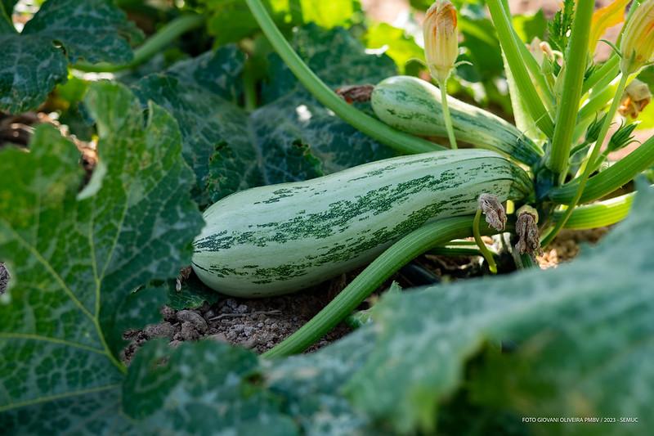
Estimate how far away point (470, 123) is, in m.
0.810
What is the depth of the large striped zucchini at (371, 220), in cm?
74.7
